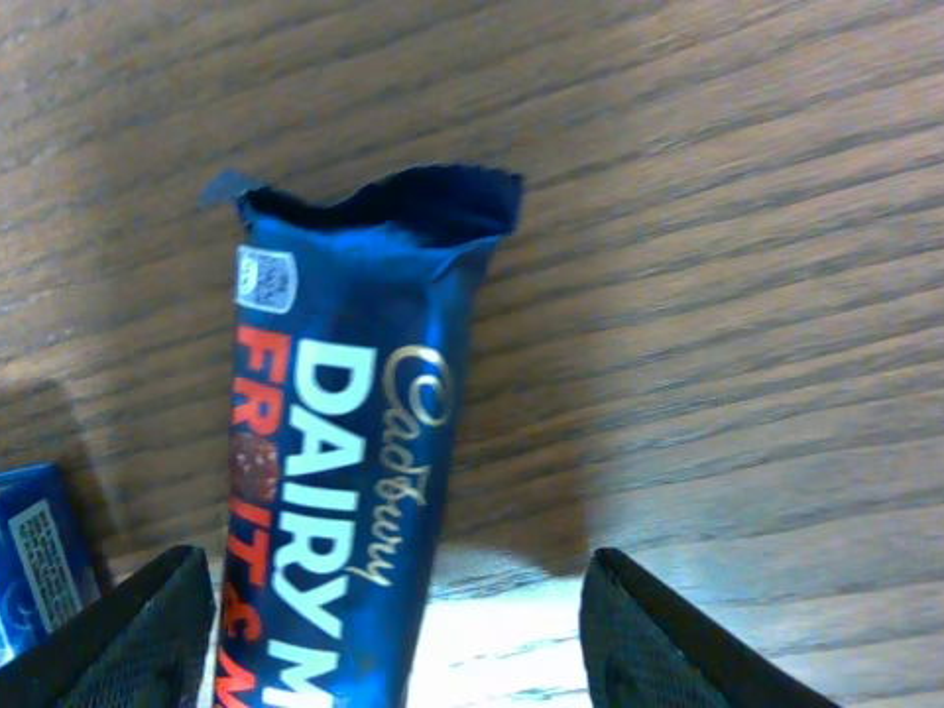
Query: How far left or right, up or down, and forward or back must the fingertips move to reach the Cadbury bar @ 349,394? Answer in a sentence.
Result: Move the gripper 0.4 cm left, 3.4 cm up and 0.4 cm back.
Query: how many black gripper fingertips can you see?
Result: there are two black fingertips in view.
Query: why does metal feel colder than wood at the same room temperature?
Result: metal conducts heat away from your skin faster than wood does.
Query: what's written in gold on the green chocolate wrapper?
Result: the wrapper is actually blue, and the gold writing says cadbury.
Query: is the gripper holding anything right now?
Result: no, nothing looks gripped
